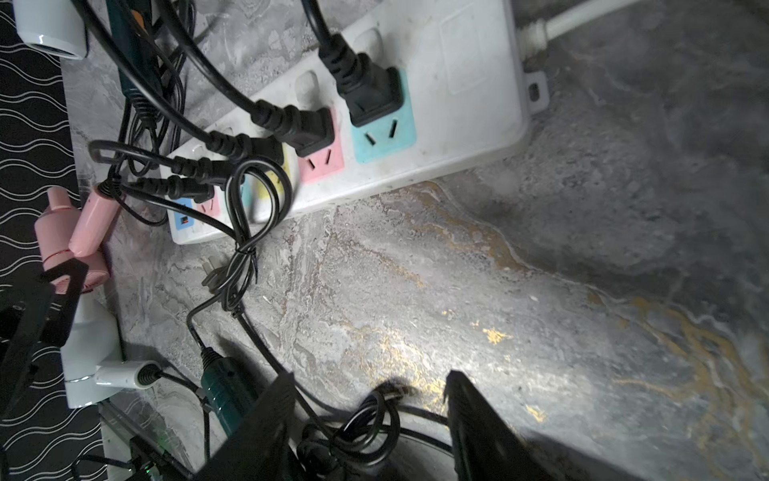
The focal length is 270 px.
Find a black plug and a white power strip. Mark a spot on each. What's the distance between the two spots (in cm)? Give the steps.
Black plug: at (369, 89), depth ≈ 11.2 cm
White power strip: at (457, 126), depth ≈ 11.3 cm
Difference in the image plane ≈ 3.9 cm
Depth difference = 11.3 - 11.2 = 0.1 cm
Total distance = sqrt(difference in the image plane^2 + depth difference^2) = sqrt(3.9^2 + 0.1^2) = 3.9 cm
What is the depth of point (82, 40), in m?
0.394
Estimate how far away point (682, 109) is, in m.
0.100
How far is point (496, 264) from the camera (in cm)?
13.9
